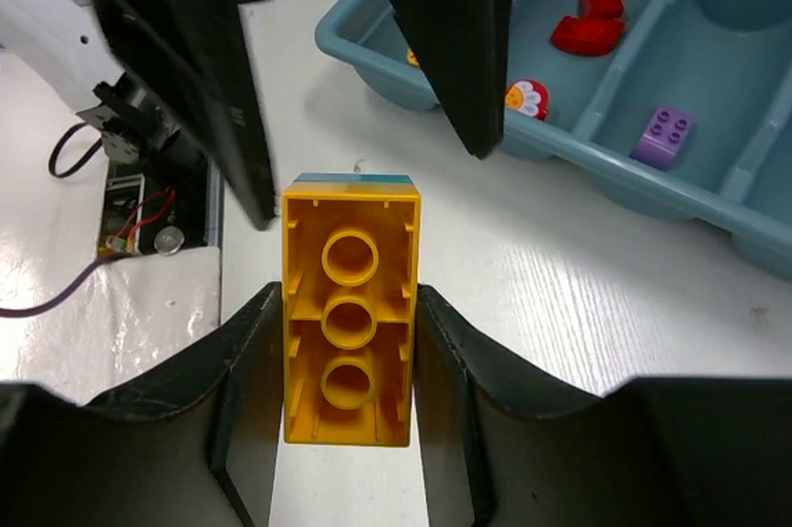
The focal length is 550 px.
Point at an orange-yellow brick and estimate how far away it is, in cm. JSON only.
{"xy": [350, 311], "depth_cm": 13.3}
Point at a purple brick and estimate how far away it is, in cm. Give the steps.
Pixel: (666, 137)
Edge pixels: (645, 129), (681, 147)
Apparent size = √((681 - 645)² + (147 - 129)²) = 40 px
Physical size ≈ 3.3 cm
Distance = focal length × physical size / apparent size = 550 × 3.3 / 40 = 45.4 cm
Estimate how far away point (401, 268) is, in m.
0.130
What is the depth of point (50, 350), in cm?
50.5
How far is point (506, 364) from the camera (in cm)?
8.8
